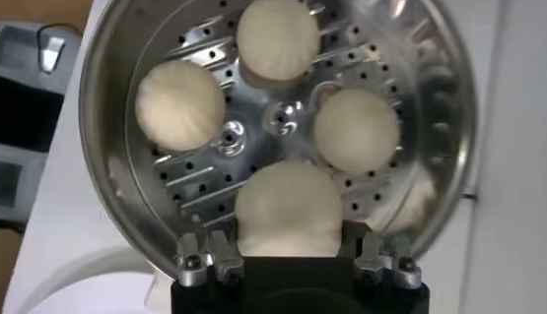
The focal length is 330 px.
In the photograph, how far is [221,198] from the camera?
0.977 feet

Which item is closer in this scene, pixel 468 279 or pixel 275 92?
pixel 275 92

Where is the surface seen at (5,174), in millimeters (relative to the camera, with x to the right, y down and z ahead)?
(-745, 49, 901)

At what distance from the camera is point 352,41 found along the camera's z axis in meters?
0.32

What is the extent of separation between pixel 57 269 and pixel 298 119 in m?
0.37

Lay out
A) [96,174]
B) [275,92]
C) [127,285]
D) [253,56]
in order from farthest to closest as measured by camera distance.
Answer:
[127,285] → [275,92] → [253,56] → [96,174]

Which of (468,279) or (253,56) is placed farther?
(468,279)

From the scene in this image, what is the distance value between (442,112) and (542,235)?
0.727ft

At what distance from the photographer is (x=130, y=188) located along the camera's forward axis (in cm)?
26.7

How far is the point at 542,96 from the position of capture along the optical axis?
1.341 feet

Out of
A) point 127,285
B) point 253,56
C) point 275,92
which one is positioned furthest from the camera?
point 127,285

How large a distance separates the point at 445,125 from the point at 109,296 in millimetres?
419

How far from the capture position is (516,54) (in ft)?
1.53

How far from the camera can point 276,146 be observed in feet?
1.00

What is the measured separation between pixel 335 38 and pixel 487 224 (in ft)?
1.11

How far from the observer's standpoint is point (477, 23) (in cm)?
50.1

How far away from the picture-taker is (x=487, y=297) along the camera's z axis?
1.384ft

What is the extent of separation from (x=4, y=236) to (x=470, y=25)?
1.46m

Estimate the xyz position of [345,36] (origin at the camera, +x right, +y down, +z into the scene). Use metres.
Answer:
(0.070, -0.118, 0.318)

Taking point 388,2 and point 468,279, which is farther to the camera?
point 468,279

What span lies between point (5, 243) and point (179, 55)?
4.047 ft

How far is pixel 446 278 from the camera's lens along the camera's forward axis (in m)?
0.46

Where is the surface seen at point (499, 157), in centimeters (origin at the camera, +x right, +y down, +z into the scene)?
(31.5, 0.1, 45.2)
